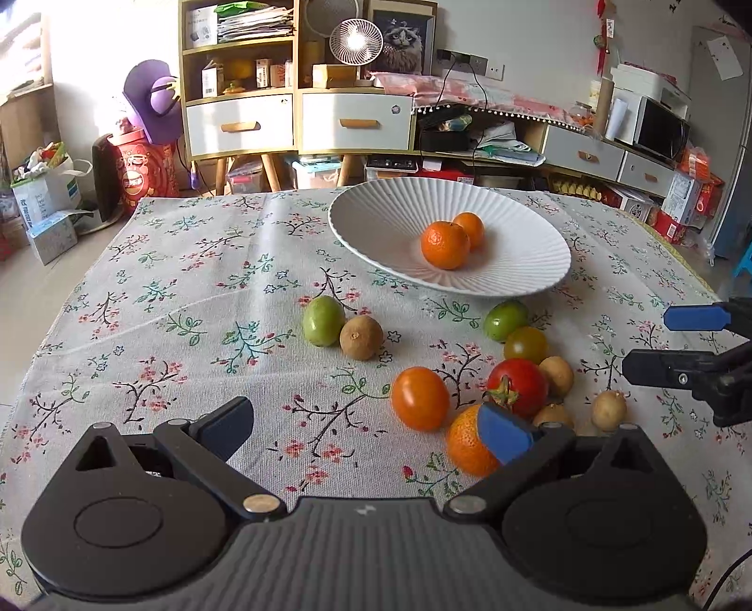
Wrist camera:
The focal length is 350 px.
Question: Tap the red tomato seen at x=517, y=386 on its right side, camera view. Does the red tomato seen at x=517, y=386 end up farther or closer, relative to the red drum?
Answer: closer

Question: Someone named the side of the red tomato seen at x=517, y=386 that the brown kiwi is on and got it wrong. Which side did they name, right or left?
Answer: right

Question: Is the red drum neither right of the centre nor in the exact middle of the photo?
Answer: yes

